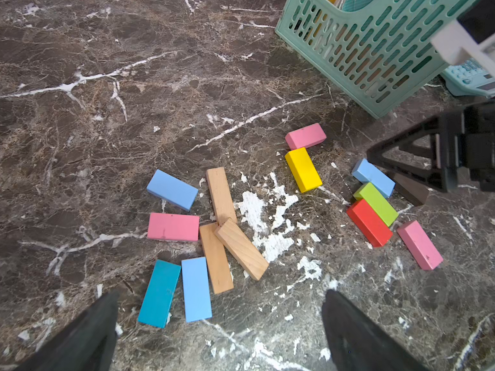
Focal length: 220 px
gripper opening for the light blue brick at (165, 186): 0.03 meters
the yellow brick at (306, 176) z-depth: 0.31 meters
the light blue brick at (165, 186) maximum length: 0.06 meters
